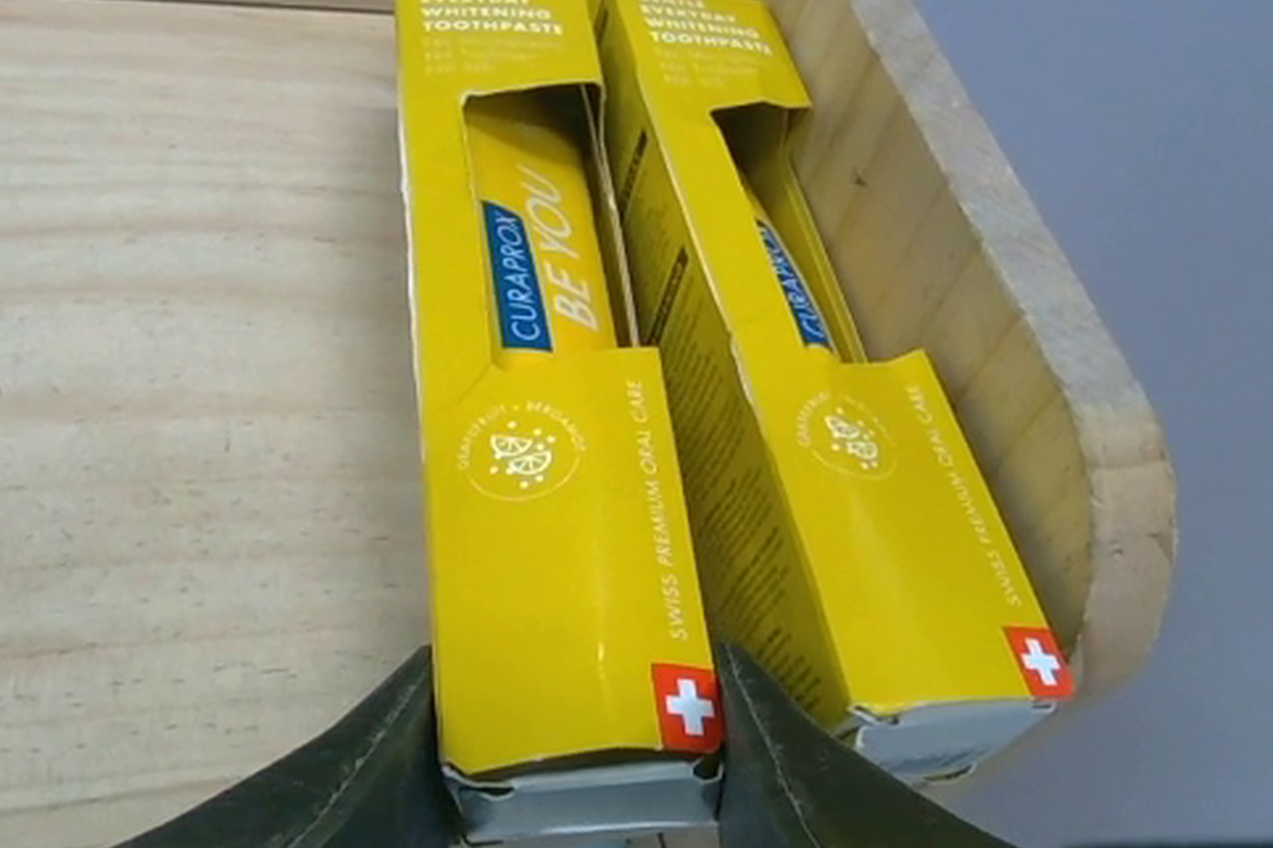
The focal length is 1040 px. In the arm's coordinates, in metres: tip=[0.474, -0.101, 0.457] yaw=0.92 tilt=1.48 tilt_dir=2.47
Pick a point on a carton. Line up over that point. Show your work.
Carton: at (857, 554)
Going straight down, the gripper lands at: (584, 669)
Gap right in the picture ≈ 0.032 m
Gap up in the picture ≈ 0.008 m
Picture right, in the arm's axes = (cos(yaw), sin(yaw)) = (cos(0.92), sin(0.92)) = (0.606, 0.796)
Picture up, in the arm's axes = (-sin(yaw), cos(yaw)) = (-0.796, 0.606)
Move = gap right · picture right + gap up · picture up = 0.032 · (0.606, 0.796) + 0.008 · (-0.796, 0.606) = (0.013, 0.030) m
Goal = tip + move = (0.474, -0.101) + (0.013, 0.030) = (0.487, -0.071) m
Distance to move = √(0.013² + 0.030²) = 0.033 m
Lined up already (within 0.02 m)? 0.033 ≥ 0.02, so no
